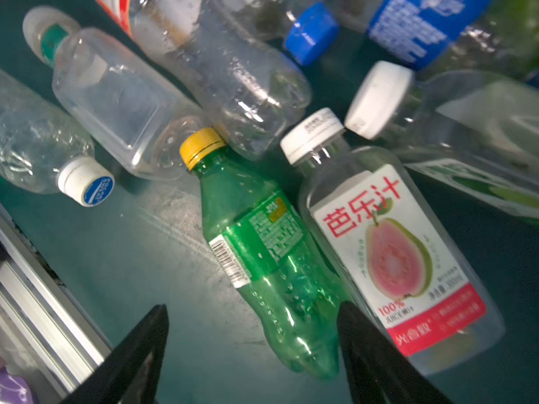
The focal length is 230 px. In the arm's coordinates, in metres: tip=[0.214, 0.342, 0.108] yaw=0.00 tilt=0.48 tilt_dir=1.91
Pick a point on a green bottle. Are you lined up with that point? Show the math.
Green bottle: pixel (271, 251)
Where the gripper would land: (254, 280)
Gap right in the image ≈ 0.010 m
Gap up in the image ≈ 0.016 m
Image right, in the arm's axes = (cos(yaw), sin(yaw)) = (cos(0.00), sin(0.00)) = (1.000, 0.000)
Image up, in the arm's axes = (-sin(yaw), cos(yaw)) = (0.000, 1.000)
Move = gap right * image right + gap up * image up = 0.010 * (1.000, 0.000) + 0.016 * (0.000, 1.000) = (0.010, 0.016) m
Target = tip + move = (0.214, 0.342) + (0.010, 0.016) = (0.224, 0.358) m
Length of the move = sqrt(0.010^2 + 0.016^2) = 0.019 m
Lined up (within 0.02 m)? 0.019 < 0.02, so yes
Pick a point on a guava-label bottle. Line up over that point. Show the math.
Guava-label bottle: pixel (386, 251)
Where the gripper would land: (254, 280)
Gap right in the image ≈ 0.076 m
Gap up in the image ≈ 0.015 m
Image right, in the arm's axes = (cos(yaw), sin(yaw)) = (cos(0.00), sin(0.00)) = (1.000, 0.000)
Image up, in the arm's axes = (-sin(yaw), cos(yaw)) = (0.000, 1.000)
Move = gap right * image right + gap up * image up = 0.076 * (1.000, 0.000) + 0.015 * (0.000, 1.000) = (0.076, 0.015) m
Target = tip + move = (0.214, 0.342) + (0.076, 0.015) = (0.290, 0.357) m
Length of the move = sqrt(0.076^2 + 0.015^2) = 0.077 m
Lined up to begin with (within 0.02 m)? 0.077 >= 0.02, so no
